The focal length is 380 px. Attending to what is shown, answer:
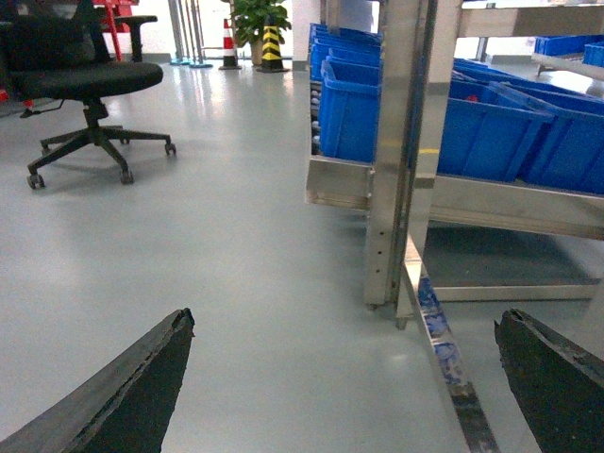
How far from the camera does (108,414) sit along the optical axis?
0.224 feet

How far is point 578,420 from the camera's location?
73 millimetres

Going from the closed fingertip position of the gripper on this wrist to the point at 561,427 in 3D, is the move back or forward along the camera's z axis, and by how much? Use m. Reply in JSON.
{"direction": "back", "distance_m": 0.023}

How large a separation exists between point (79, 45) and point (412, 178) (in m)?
1.764

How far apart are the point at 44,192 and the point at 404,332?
60.02 inches

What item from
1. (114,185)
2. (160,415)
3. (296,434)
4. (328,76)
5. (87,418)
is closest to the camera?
(87,418)

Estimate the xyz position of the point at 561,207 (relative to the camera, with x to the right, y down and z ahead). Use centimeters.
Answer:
(57.0, -6.4, 84.9)

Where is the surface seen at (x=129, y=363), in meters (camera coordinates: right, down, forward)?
(-0.037, 0.027, 0.079)

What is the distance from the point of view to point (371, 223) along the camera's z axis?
2.626ft

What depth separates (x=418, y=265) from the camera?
2.466ft

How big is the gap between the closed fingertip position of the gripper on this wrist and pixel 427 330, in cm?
54.9

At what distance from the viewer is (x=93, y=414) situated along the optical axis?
0.216ft

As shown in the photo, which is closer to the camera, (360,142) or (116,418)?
(116,418)

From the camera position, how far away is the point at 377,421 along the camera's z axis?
68.6cm

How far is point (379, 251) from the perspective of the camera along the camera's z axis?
2.715 ft

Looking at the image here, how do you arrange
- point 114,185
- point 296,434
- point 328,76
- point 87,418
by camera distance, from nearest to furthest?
point 87,418 < point 296,434 < point 328,76 < point 114,185

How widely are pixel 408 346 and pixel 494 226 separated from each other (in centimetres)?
34.4

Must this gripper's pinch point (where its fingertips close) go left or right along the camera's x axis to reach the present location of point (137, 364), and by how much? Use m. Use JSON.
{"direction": "left", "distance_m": 0.045}

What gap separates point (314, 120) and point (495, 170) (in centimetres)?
50.2

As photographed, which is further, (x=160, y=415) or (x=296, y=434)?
(x=296, y=434)

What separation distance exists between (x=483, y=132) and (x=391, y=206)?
25.9cm

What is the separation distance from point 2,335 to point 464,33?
1.125 metres

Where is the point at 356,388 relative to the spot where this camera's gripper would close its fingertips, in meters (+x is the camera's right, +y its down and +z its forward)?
(0.085, 0.281, 0.645)

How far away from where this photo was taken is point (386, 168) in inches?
28.78

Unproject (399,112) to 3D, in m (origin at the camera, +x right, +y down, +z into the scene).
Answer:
(0.163, -0.221, 0.677)

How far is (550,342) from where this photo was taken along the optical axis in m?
0.081

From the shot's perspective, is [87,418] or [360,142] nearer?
[87,418]
